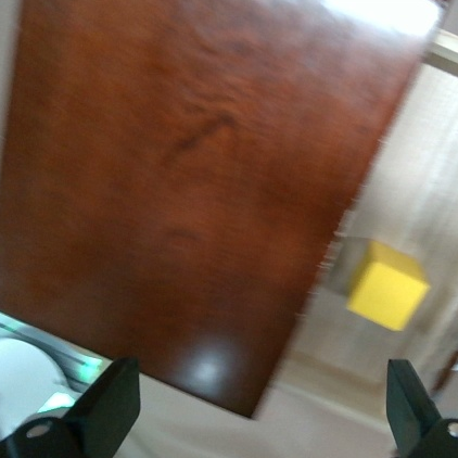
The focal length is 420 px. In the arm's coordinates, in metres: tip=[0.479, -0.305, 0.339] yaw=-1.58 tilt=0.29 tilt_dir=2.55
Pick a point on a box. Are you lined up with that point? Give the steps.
Box: at (211, 163)
Going straight down, the gripper lands at: (306, 236)
Error right in the image ≈ -0.065 m
Error up in the image ≈ 0.051 m
Image right, in the arm's axes = (cos(yaw), sin(yaw)) = (cos(-1.58), sin(-1.58)) = (-0.009, -1.000)
Image up, in the arm's axes = (-sin(yaw), cos(yaw)) = (1.000, -0.009)
Move = error right · image right + error up · image up = -0.065 · (-0.009, -1.000) + 0.051 · (1.000, -0.009) = (0.052, 0.065) m
Goal = tip + move = (0.479, -0.305) + (0.052, 0.065) = (0.531, -0.240) m
Distance to move = √(0.052² + 0.065²) = 0.083 m
Lined up (within 0.02 m)? 0.083 ≥ 0.02, so no
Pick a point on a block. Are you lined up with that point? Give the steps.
Block: at (385, 289)
Going straight down, the gripper lands at: (306, 236)
Error right in the image ≈ 0.060 m
Error up in the image ≈ -0.060 m
Image right, in the arm's axes = (cos(yaw), sin(yaw)) = (cos(-1.58), sin(-1.58)) = (-0.009, -1.000)
Image up, in the arm's axes = (-sin(yaw), cos(yaw)) = (1.000, -0.009)
Move = error right · image right + error up · image up = 0.060 · (-0.009, -1.000) + (-0.060) · (1.000, -0.009) = (-0.061, -0.059) m
Goal = tip + move = (0.479, -0.305) + (-0.061, -0.059) = (0.418, -0.364) m
Distance to move = √((-0.061)² + (-0.059)²) = 0.085 m
Lined up (within 0.02 m)? 0.085 ≥ 0.02, so no
